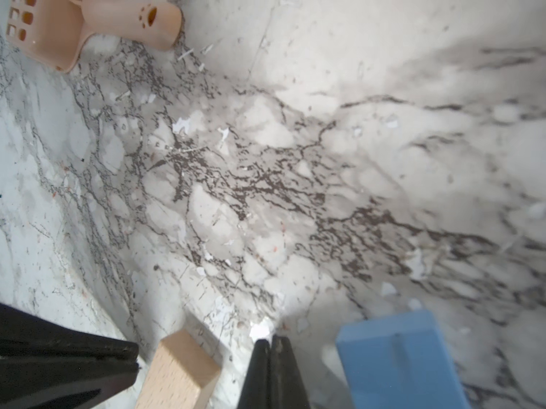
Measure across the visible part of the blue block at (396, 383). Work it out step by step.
Physical size: about 2.9 cm
Edge pixels: (352, 397), (453, 366)
Size in pixels = sqrt((453 - 352)^2 + (397 - 366)^2) = 106 px
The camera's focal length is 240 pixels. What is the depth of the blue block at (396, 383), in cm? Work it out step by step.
Depth = focal length * physical size / size in pixels = 240 * 2.9 / 106 = 6.6 cm
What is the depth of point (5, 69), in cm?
23.9
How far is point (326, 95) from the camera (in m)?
0.093
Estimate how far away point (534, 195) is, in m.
0.066
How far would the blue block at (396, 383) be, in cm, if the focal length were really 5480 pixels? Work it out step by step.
Depth = focal length * physical size / size in pixels = 5480 * 2.9 / 106 = 149.9 cm
